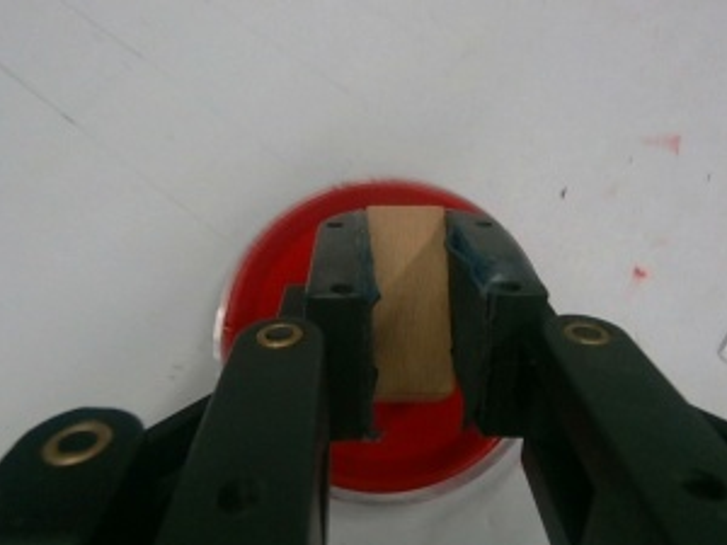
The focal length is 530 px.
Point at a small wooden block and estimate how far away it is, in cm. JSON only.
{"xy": [408, 226], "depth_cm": 10.6}
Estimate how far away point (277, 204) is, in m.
0.15
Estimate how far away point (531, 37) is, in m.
0.17
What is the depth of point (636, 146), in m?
0.15
